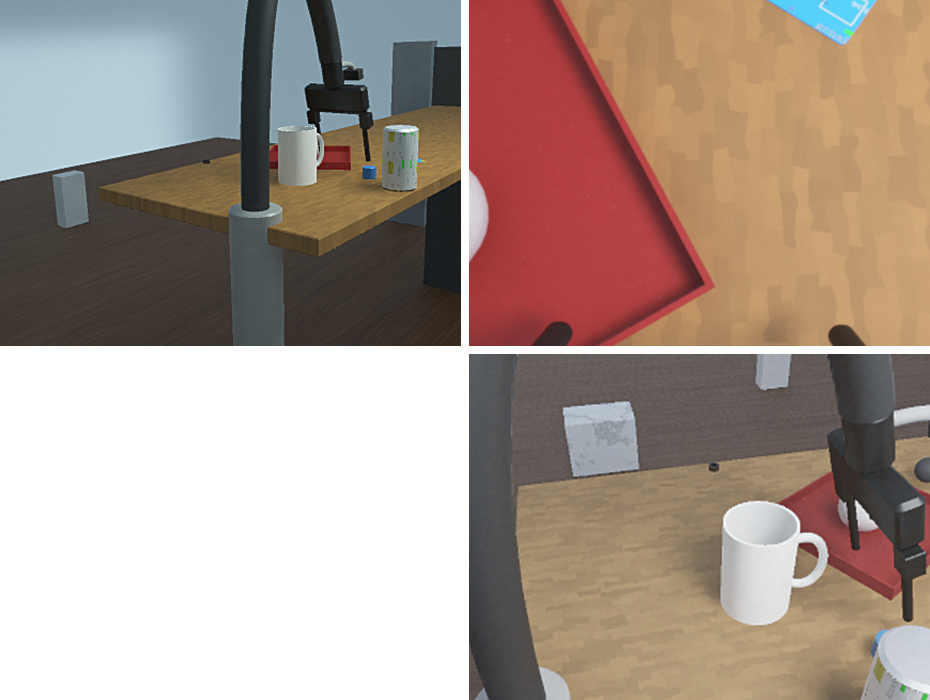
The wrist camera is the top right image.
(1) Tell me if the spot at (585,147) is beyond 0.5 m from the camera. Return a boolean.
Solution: False
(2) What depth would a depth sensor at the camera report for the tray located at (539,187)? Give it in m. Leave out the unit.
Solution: 0.204
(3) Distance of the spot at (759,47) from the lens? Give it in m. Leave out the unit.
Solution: 0.223
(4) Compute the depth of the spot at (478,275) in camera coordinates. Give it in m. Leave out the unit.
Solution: 0.195
